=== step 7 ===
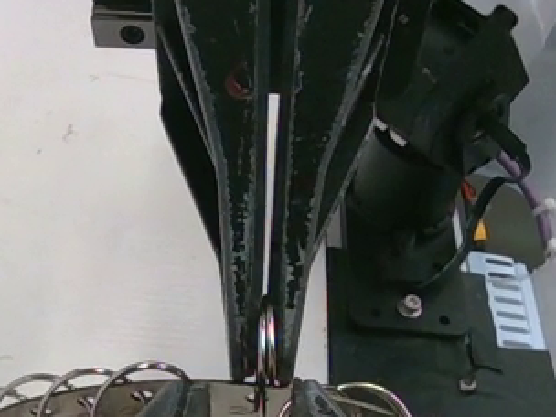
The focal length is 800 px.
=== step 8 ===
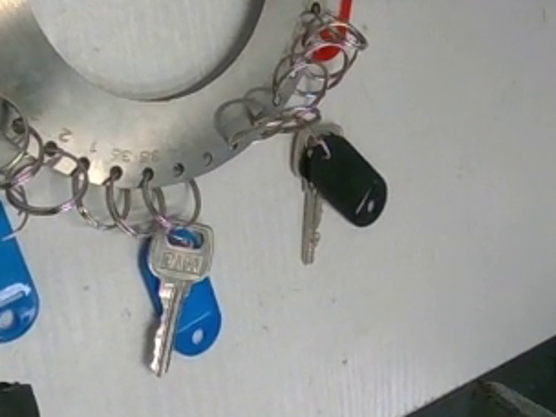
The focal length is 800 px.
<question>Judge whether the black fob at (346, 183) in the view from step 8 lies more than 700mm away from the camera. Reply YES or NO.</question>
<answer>NO</answer>
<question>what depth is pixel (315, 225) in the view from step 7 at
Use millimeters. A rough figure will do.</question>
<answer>about 150mm</answer>
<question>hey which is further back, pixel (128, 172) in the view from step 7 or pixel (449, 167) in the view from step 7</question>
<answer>pixel (128, 172) in the view from step 7</answer>
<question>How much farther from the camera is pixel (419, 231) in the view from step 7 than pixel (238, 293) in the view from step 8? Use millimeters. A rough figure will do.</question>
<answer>188mm</answer>
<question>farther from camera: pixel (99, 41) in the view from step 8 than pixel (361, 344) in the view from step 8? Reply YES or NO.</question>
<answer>NO</answer>
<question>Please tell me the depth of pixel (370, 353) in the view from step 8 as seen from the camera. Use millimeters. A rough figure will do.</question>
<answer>about 338mm</answer>
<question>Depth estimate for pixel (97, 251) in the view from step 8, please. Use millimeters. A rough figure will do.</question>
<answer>about 249mm</answer>
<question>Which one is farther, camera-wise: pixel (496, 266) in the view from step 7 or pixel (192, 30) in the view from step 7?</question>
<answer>pixel (496, 266) in the view from step 7</answer>
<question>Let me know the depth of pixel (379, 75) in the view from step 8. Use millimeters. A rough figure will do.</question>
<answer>about 316mm</answer>
